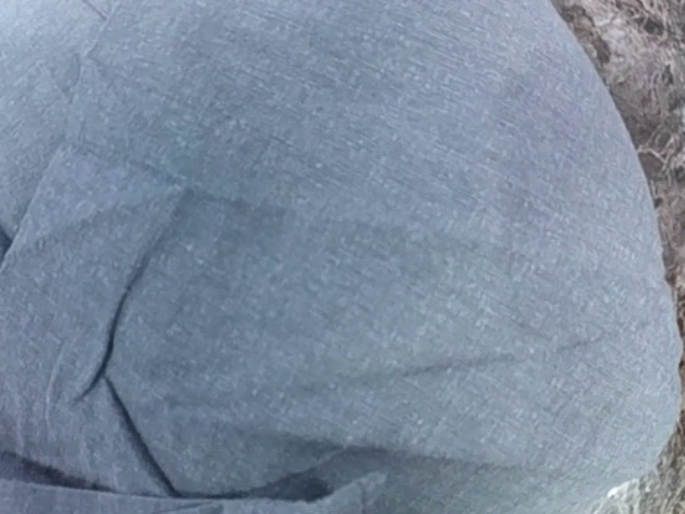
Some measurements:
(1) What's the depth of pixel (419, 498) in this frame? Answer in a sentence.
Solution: Along the camera's viewing axis, pixel (419, 498) is 95mm out.
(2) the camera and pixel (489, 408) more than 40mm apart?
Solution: Yes
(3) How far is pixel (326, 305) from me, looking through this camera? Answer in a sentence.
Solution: In camera coordinates, pixel (326, 305) has a depth of 98mm.
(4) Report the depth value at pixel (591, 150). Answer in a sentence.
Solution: The camera sees pixel (591, 150) at a depth of 91mm.
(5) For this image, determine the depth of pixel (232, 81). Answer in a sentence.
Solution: From the viewpoint of this photo, pixel (232, 81) is 99mm away.
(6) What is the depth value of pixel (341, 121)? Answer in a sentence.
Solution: The range from the camera to pixel (341, 121) is 99mm.
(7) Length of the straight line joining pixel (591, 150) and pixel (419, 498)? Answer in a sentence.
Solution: The Euclidean distance from pixel (591, 150) to pixel (419, 498) measures 78mm.
